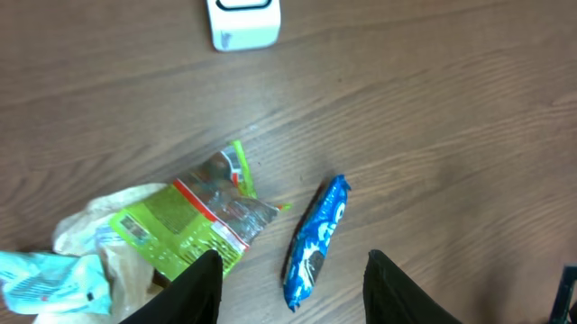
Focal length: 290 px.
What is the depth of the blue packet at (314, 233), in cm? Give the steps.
Real span ~ 18.5 cm
Endpoints: (287, 303), (338, 175)
Span in the image = sqrt((338 - 287)**2 + (303 - 175)**2) = 138 px
Distance from the camera = focal length * real span / span in the image = 290 * 18.5 / 138 = 38.9 cm
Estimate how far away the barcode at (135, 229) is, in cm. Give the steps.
Real span ~ 3.4 cm
Endpoints: (123, 217), (144, 238)
Span in the image = sqrt((144 - 123)**2 + (238 - 217)**2) = 30 px
Distance from the camera = focal length * real span / span in the image = 290 * 3.4 / 30 = 32.9 cm
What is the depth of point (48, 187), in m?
0.357
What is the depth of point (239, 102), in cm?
41.6
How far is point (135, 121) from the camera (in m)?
0.384
